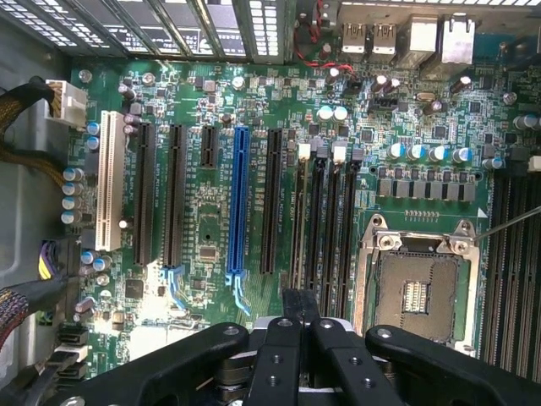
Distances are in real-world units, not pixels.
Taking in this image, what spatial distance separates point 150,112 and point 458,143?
0.642 feet

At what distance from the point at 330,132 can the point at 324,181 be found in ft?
0.10

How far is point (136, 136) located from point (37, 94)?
5.8cm

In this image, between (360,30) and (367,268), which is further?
(367,268)

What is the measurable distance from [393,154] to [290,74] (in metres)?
0.08

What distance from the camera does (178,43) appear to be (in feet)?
0.62

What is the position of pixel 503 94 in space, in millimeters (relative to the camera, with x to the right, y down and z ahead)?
(146, -71, 206)

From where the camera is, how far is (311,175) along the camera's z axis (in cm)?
20.9

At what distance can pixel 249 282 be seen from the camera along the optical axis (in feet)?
0.70

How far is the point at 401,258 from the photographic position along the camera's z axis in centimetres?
21.0

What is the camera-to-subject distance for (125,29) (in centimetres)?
17.7

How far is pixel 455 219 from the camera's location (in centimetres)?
20.9

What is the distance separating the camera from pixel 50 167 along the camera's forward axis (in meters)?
0.20

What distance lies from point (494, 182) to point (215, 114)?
0.18 meters

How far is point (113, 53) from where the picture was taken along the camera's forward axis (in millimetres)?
206

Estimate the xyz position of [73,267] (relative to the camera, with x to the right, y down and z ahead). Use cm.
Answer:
(-12.4, 3.8, 20.9)

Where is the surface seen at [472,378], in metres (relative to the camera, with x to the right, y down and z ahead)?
(0.048, 0.041, 0.078)

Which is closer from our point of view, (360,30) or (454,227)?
(360,30)

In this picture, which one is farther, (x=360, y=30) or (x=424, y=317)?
(x=424, y=317)

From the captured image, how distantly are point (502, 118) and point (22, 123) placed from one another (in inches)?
11.33

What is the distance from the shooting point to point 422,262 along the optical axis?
0.21m
